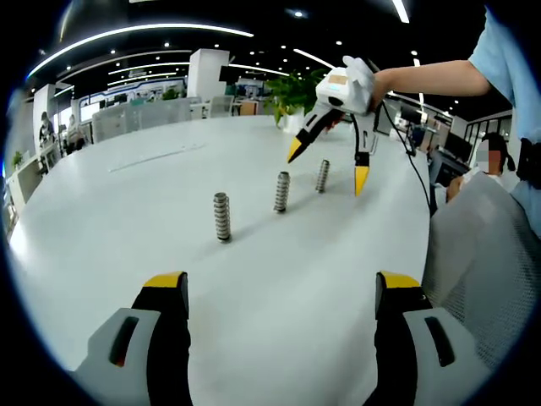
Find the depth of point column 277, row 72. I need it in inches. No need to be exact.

207 inches.

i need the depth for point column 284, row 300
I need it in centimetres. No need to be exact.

14 centimetres.

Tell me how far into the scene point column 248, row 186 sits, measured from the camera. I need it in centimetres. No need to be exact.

30 centimetres.

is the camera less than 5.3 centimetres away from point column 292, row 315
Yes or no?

No.

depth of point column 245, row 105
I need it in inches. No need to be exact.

160 inches.

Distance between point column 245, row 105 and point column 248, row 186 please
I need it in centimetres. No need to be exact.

448 centimetres.

